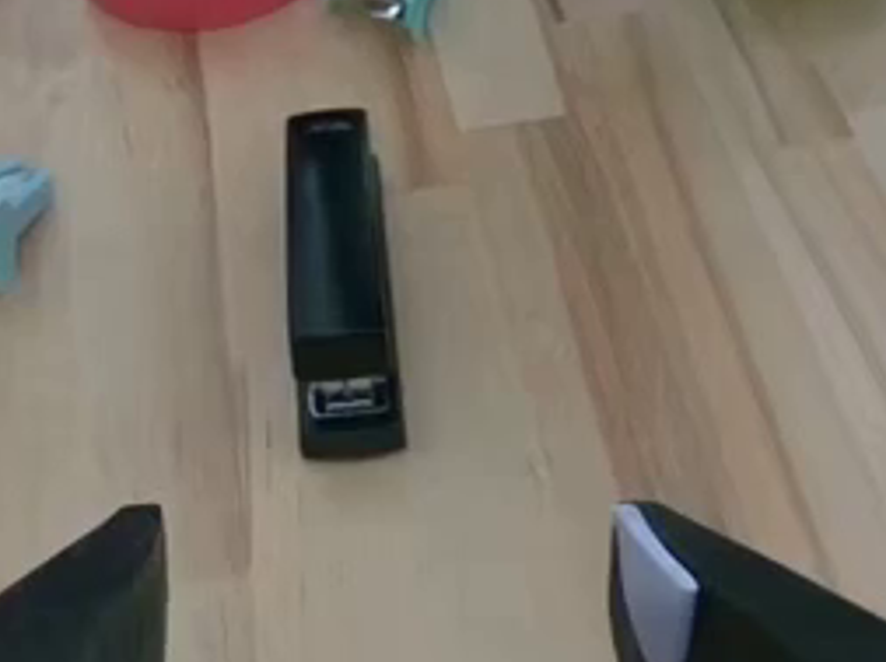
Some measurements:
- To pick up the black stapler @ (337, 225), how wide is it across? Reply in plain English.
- Just about 2.9 cm.
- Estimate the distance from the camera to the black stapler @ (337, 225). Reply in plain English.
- I'd say 35.1 cm.
